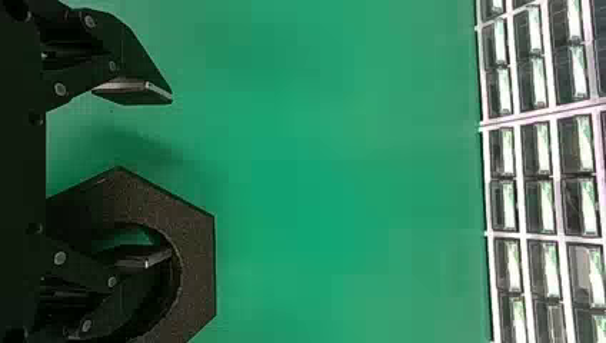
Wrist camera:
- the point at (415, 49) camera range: 38.8 centimeters
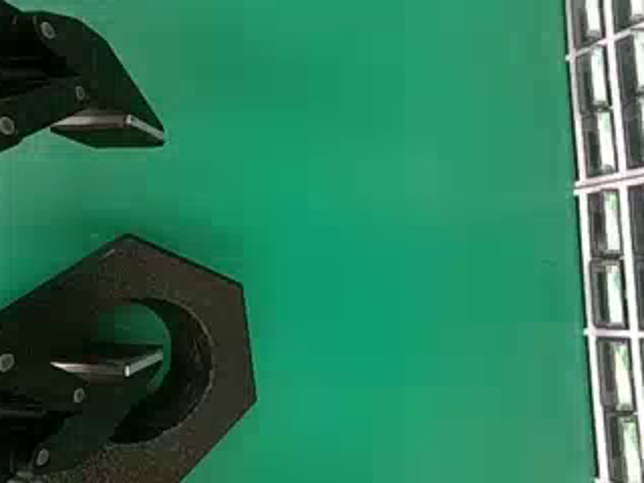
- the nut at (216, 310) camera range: 17.5 centimeters
